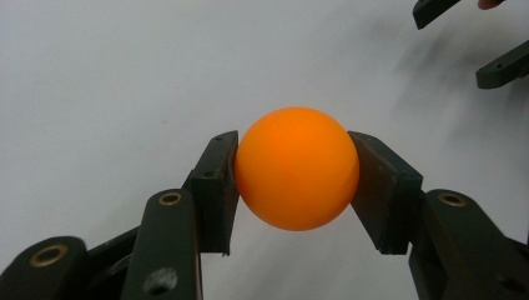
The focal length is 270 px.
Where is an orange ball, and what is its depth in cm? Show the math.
Location: (296, 158)
Endpoints: (235, 169), (358, 169)
Span in pixels = 358 - 235 = 123 px
Physical span: about 4.1 cm
Distance = focal length * physical span / span in pixels = 270 * 4.1 / 123 = 9.0 cm
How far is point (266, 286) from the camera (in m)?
0.150
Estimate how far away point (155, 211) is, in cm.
6.7
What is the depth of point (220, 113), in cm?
20.9
